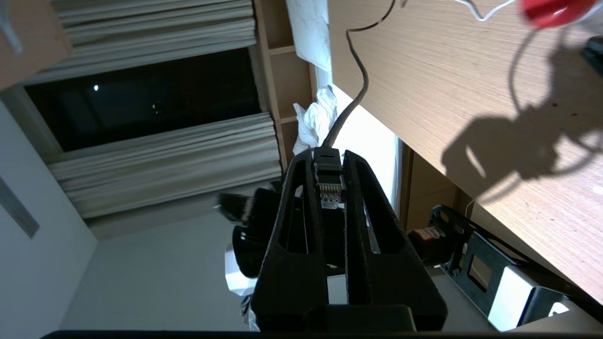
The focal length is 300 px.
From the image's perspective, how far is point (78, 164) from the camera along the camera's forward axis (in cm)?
238.5

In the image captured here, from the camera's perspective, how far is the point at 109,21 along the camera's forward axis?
200.3 cm

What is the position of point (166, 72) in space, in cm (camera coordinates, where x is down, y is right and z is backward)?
(-78.5, -107.2, -240.2)

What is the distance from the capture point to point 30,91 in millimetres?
2274

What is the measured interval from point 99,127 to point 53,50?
1898 millimetres

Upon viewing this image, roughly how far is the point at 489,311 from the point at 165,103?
2.563 metres

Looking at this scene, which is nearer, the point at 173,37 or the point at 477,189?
the point at 477,189

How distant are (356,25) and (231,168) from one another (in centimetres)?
194.0

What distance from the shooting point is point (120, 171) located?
2465mm

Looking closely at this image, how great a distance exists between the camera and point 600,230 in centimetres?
35.3

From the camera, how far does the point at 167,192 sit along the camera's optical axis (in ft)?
8.533

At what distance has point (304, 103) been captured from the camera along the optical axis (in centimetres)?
250.0

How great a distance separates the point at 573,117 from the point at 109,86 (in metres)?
2.793

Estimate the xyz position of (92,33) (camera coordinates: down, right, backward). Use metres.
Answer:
(-0.923, -1.397, -2.014)

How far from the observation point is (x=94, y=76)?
2327mm

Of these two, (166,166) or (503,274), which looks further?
(166,166)
